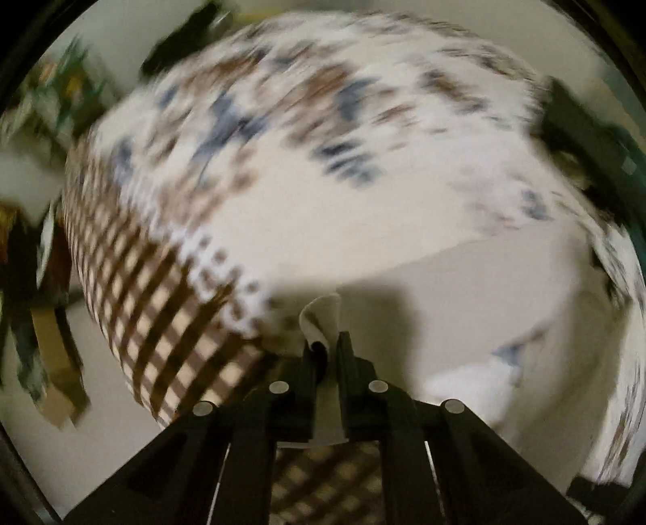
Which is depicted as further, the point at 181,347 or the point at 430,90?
the point at 430,90

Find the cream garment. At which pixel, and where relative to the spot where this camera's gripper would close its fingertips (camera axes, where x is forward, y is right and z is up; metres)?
(320,319), offset (0.002, -0.002, 0.010)

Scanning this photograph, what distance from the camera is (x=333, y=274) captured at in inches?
7.25

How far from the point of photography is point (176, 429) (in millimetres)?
53

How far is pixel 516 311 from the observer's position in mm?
180

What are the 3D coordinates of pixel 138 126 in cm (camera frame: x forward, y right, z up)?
(23.9, -27.7, 21.9)

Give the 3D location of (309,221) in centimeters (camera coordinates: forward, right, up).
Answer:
(19.8, -1.2, 4.3)

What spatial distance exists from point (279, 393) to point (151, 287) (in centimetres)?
16.2

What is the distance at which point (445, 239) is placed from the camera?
0.202m

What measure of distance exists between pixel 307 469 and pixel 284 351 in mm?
93

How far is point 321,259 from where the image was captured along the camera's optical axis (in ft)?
0.615

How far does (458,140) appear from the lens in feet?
0.845

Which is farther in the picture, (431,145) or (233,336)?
(431,145)

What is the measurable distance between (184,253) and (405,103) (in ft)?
1.083

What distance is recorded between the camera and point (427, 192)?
0.219 m

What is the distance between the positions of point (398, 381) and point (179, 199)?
244mm

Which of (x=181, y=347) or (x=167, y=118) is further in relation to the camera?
(x=167, y=118)

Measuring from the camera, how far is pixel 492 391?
0.530ft
